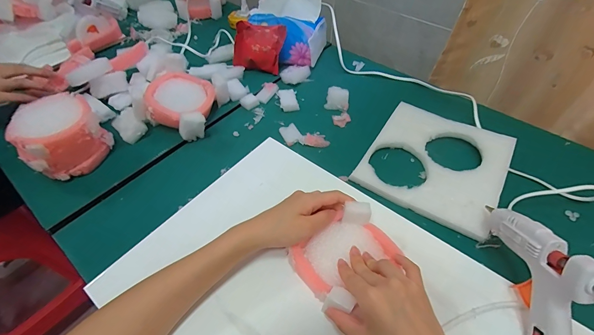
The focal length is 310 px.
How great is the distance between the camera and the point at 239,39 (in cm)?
57.7

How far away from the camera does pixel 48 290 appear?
120.1 centimetres

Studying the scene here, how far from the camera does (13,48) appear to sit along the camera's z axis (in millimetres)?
696

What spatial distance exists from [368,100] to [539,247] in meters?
0.334

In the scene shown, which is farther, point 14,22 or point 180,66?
point 14,22

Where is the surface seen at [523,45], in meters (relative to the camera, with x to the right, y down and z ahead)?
(0.411, -0.220, 0.562)

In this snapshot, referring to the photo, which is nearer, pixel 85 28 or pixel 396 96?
pixel 396 96

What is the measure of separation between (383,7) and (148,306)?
2.303 ft

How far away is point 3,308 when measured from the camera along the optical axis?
1.100 m

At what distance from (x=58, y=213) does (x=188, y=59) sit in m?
0.374

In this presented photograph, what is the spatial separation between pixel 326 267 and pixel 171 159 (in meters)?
0.288

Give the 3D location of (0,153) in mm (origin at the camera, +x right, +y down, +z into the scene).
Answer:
(-453, -22, 474)

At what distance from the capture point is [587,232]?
379 millimetres

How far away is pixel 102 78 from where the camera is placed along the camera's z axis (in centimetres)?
51.9

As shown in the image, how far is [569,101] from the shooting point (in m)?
0.503

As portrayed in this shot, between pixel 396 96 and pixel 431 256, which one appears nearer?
pixel 431 256

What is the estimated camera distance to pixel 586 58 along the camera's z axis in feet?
1.556

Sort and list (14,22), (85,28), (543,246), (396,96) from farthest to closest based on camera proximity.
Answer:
(14,22) > (85,28) > (396,96) > (543,246)

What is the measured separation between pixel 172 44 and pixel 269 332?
583 mm

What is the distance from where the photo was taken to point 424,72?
71.7 cm

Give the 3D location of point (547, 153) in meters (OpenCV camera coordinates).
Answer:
(0.363, -0.021, 0.449)

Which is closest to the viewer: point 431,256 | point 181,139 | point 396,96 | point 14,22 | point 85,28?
point 431,256

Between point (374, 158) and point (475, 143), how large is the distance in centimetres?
14.9
